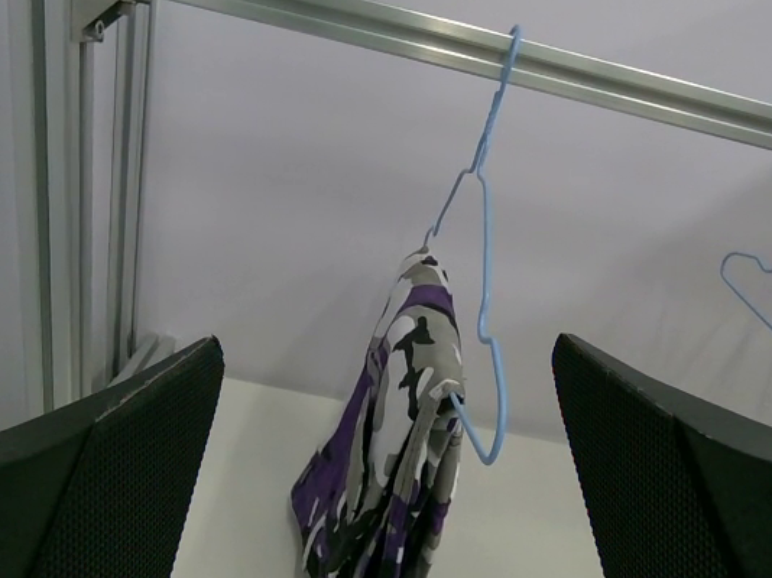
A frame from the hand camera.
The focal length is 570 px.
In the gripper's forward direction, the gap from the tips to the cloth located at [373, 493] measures 2.1 inches.
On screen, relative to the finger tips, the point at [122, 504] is lower.
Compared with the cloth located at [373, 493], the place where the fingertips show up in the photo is higher.
